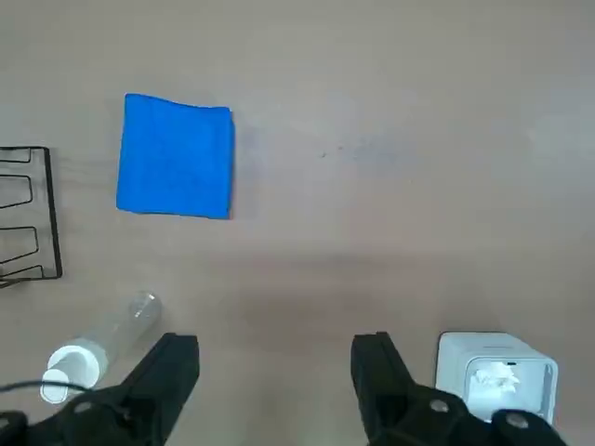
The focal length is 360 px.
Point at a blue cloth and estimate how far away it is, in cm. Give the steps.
Pixel: (177, 153)
Edge pixels: (121, 152), (231, 161)
Size in pixels = sqrt((231 - 121)^2 + (161 - 152)^2) = 110 px
True size: about 18.1 cm
Distance from the camera = focal length * true size / size in pixels = 360 * 18.1 / 110 = 59.2 cm
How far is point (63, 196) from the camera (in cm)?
62.3
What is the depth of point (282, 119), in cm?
61.7
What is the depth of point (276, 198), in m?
0.633
